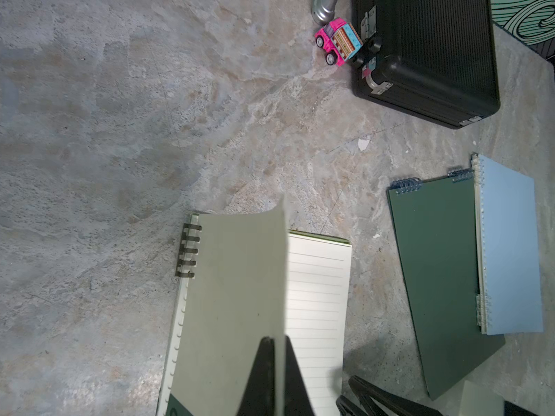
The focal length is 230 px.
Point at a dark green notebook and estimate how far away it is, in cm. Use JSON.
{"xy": [433, 208], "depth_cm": 33.8}
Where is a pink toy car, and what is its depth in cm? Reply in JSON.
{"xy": [338, 39], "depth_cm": 26.7}
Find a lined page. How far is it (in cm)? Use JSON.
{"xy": [319, 259], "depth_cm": 26.3}
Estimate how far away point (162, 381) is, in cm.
19.5
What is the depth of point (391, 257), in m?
0.306
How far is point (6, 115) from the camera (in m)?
0.175
